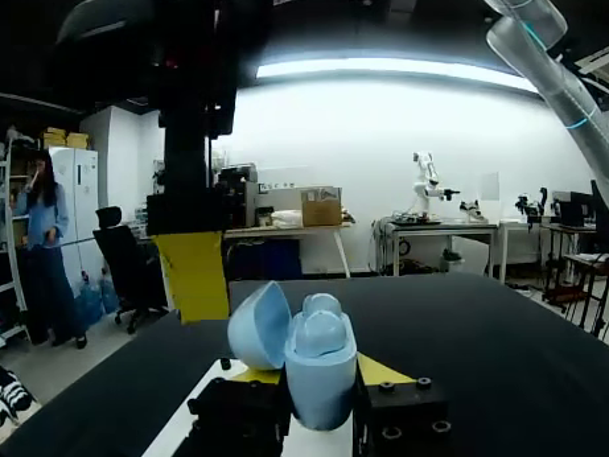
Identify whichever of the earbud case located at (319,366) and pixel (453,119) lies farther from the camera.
pixel (453,119)
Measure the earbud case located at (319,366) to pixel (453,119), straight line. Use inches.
136.6 inches
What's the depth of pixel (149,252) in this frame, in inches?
122.4 inches
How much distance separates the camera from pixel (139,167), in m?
3.414 metres
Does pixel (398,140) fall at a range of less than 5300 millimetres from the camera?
yep
